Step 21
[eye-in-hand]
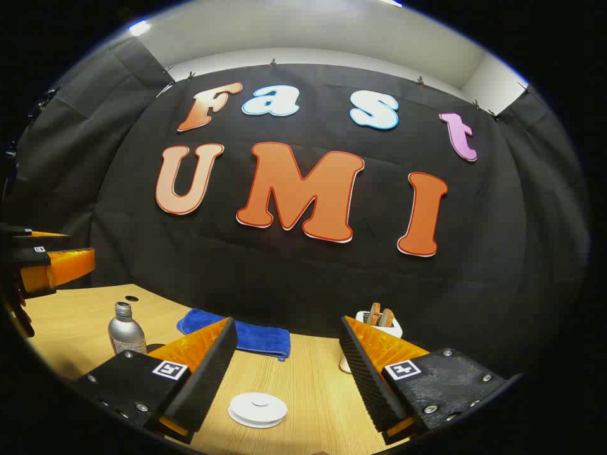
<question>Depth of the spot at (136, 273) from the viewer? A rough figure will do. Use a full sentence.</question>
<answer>The distance from the camera to the spot at (136, 273) is 61 centimeters.</answer>
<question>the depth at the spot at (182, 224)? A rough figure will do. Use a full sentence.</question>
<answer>The spot at (182, 224) has a depth from the camera of 61 centimeters.</answer>
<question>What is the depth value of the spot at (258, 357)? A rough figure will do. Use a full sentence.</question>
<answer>The spot at (258, 357) appears at a camera distance of 40 centimeters.</answer>
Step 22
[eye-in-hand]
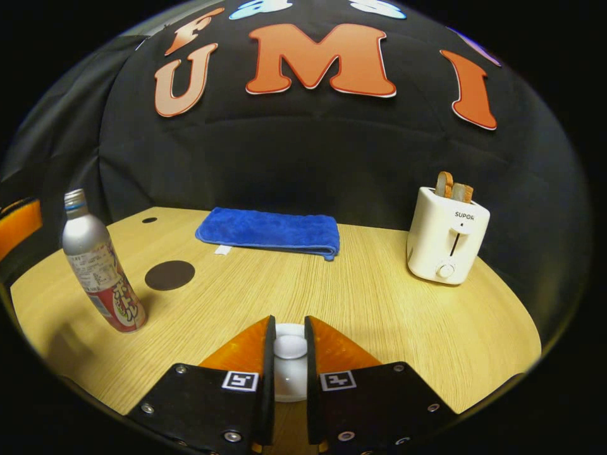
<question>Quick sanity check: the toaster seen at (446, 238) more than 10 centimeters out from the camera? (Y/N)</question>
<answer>Y</answer>
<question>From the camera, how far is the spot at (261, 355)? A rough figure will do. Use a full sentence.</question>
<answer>The scene depth at the spot at (261, 355) is 9 centimeters.</answer>
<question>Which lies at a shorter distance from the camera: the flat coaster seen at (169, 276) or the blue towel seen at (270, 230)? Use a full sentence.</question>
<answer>The flat coaster seen at (169, 276) and the blue towel seen at (270, 230) differ in depth, and the closer of them is the flat coaster.</answer>
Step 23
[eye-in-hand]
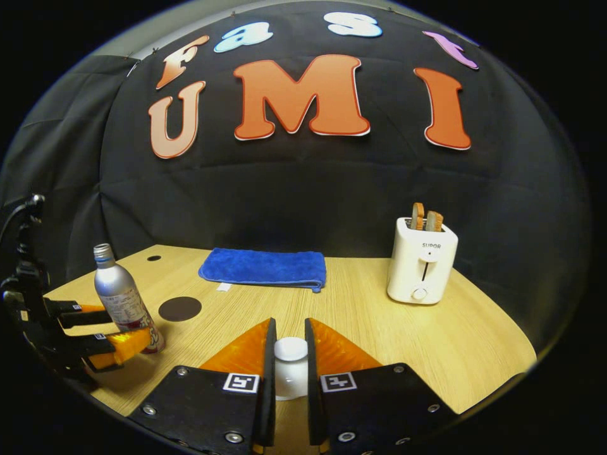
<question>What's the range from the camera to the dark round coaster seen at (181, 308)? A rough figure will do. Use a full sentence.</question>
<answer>The scene depth at the dark round coaster seen at (181, 308) is 31 centimeters.</answer>
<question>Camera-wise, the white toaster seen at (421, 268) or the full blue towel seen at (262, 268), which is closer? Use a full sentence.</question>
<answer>Between the full blue towel seen at (262, 268) and the white toaster seen at (421, 268), the nearer to the camera turns out to be the white toaster.</answer>
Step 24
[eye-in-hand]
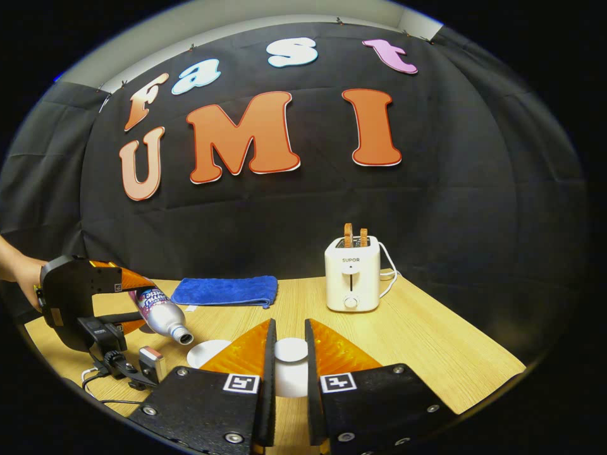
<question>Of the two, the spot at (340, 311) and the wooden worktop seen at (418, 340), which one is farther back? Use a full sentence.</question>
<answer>As for the spot at (340, 311) and the wooden worktop seen at (418, 340), the farther away is the spot at (340, 311).</answer>
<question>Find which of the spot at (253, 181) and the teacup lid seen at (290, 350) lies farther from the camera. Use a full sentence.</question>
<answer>As for the spot at (253, 181) and the teacup lid seen at (290, 350), the farther away is the spot at (253, 181).</answer>
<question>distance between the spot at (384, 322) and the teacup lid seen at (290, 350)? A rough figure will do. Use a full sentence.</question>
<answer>The real-world distance between the spot at (384, 322) and the teacup lid seen at (290, 350) is approximately 31 centimeters.</answer>
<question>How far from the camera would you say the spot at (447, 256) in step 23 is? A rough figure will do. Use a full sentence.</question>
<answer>The spot at (447, 256) in step 23 has a depth from the camera of 28 centimeters.</answer>
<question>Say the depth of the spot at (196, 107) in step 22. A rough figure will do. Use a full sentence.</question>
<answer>The estimated depth of the spot at (196, 107) in step 22 from the camera is 42 centimeters.</answer>
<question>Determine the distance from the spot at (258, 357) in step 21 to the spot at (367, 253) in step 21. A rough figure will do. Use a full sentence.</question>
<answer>As the crow flies, the spot at (258, 357) in step 21 to the spot at (367, 253) in step 21 is 45 centimeters.</answer>
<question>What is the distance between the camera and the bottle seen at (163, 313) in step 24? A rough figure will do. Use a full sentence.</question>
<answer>The distance between the lens and the bottle seen at (163, 313) in step 24 is 18 centimeters.</answer>
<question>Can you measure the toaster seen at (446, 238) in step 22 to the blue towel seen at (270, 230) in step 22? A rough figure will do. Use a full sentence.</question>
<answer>Measured in 3D, the distance from the toaster seen at (446, 238) in step 22 to the blue towel seen at (270, 230) in step 22 is 35 centimeters.</answer>
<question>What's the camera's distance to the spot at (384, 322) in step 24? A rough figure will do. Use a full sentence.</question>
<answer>Seen from the camera, the spot at (384, 322) in step 24 lies at a depth of 33 centimeters.</answer>
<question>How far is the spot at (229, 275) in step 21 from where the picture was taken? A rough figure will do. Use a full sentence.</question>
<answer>From the lens, the spot at (229, 275) in step 21 is about 59 centimeters away.</answer>
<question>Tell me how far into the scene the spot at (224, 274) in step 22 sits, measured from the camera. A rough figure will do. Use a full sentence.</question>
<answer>The spot at (224, 274) in step 22 lies at roughly 29 centimeters from the camera.</answer>
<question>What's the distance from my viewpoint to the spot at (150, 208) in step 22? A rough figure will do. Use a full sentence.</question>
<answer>In camera coordinates, the spot at (150, 208) in step 22 has a depth of 65 centimeters.</answer>
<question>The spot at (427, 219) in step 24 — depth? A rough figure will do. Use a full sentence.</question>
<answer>The estimated depth of the spot at (427, 219) in step 24 from the camera is 53 centimeters.</answer>
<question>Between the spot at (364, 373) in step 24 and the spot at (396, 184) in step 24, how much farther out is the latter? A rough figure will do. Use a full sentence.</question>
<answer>From the camera, the spot at (396, 184) in step 24 is more distant than the spot at (364, 373) in step 24 by 46 centimeters.</answer>
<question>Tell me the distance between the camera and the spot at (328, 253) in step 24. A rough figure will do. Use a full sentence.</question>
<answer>Measured from the camera, the spot at (328, 253) in step 24 is 41 centimeters away.</answer>
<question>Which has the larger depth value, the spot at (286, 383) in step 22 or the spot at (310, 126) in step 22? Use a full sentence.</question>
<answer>For the spot at (286, 383) in step 22 versus the spot at (310, 126) in step 22, the deeper object is the spot at (310, 126) in step 22.</answer>
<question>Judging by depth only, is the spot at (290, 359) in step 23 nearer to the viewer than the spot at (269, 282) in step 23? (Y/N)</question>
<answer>Y</answer>
